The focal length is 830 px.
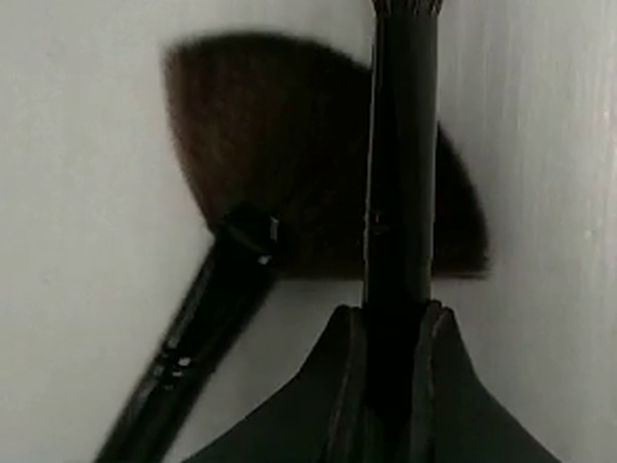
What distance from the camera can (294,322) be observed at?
0.192m

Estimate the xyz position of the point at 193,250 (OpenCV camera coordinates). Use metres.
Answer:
(-0.026, 0.004, 0.199)

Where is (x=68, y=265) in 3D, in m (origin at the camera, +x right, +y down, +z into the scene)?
(-0.057, 0.008, 0.209)

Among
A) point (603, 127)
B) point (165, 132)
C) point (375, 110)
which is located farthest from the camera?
point (165, 132)

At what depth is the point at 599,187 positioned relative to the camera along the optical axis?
0.170m

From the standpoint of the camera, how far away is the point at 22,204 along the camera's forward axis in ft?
0.695

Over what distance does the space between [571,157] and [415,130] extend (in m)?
0.053

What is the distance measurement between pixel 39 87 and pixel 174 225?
4.7cm

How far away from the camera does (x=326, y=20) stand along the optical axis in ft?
0.608

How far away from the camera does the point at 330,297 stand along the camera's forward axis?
7.45 inches

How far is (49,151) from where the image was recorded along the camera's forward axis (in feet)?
0.684

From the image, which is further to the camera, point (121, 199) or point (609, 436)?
point (121, 199)

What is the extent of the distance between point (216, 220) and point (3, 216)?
0.057m

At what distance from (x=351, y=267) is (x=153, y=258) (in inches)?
1.95

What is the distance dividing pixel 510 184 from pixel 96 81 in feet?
0.328

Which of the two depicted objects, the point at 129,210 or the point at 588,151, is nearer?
the point at 588,151

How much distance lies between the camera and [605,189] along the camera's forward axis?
0.169m

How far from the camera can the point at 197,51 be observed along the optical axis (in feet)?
0.636

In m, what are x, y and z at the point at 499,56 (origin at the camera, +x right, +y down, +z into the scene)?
(0.041, -0.038, 0.174)

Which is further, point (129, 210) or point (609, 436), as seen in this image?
point (129, 210)

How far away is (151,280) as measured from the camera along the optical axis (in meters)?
0.203

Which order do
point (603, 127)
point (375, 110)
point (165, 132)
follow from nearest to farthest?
point (375, 110), point (603, 127), point (165, 132)

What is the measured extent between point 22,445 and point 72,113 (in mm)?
83
